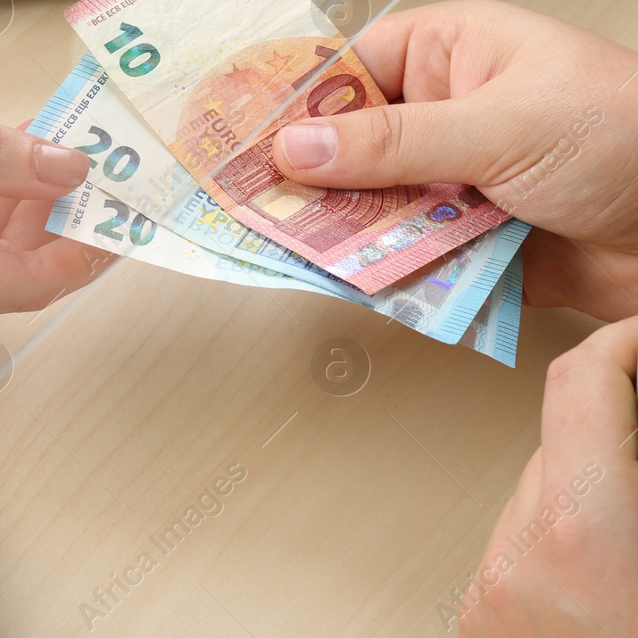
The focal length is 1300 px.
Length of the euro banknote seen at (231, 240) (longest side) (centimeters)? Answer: Approx. 13.2 cm
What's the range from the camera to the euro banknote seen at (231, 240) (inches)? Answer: Approx. 13.9 in
